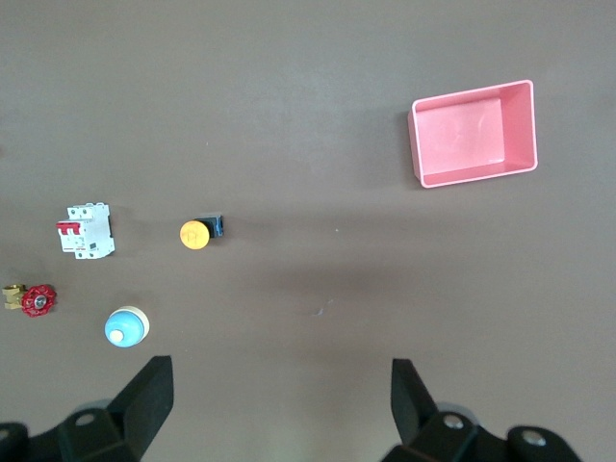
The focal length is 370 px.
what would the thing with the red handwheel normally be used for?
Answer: It looks like a valve, used to open or shut off flow in a pipe.
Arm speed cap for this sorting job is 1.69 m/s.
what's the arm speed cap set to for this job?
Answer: 1.69 m/s
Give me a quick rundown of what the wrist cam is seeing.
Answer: The camera looks down at a plain grey surface with an empty pink bin at the upper right. A few small parts sit on the left side: a white breaker-like module, a brass valve with a red handwheel, a yellow-topped part and a light blue and white round item. Two black gripper fingers show at the bottom edge.
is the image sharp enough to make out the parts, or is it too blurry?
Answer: It's sharp enough to make out the parts, with soft shadows on the surface.
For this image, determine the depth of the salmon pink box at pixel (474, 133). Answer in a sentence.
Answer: I'd say 52.1cm.
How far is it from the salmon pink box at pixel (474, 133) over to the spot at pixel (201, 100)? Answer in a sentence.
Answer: It's about 39.1cm.
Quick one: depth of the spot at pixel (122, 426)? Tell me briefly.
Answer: 11.2cm, roughly.
